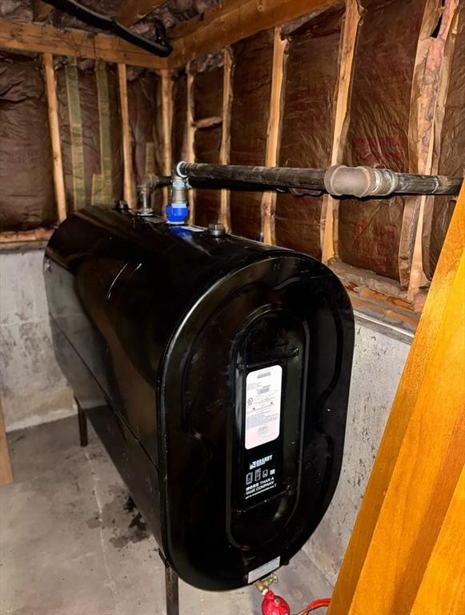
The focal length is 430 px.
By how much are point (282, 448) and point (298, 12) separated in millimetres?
1783

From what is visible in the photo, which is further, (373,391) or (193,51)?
(193,51)

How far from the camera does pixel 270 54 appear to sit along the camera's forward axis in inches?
79.8

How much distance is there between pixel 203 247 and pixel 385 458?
82 centimetres

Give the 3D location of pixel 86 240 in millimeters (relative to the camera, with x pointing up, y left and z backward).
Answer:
(305, 665, -1958)

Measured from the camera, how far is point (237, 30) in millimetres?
2207

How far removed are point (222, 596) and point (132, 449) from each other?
990mm

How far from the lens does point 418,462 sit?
3.35ft

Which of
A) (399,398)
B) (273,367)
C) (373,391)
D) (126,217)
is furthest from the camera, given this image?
(126,217)

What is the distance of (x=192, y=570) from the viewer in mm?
1405

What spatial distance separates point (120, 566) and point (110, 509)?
0.38 metres

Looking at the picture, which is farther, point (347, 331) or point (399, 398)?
point (347, 331)

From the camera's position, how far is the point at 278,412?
1473mm

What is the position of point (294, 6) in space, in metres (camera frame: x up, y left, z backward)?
(1.29, -0.27, -1.83)

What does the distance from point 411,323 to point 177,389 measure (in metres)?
0.88

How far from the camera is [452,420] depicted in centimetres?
95

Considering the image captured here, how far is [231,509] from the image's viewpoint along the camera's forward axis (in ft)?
4.79

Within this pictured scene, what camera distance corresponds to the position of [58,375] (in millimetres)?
3145

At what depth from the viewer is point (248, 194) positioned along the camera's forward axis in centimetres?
230

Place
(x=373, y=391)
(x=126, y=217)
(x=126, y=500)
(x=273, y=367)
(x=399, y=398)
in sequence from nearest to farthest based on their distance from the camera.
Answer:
(x=399, y=398) → (x=273, y=367) → (x=373, y=391) → (x=126, y=217) → (x=126, y=500)

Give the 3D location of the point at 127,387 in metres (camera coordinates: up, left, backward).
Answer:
(-0.26, 0.34, -1.41)

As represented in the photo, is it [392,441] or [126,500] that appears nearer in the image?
[392,441]

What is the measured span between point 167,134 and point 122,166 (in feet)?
1.25
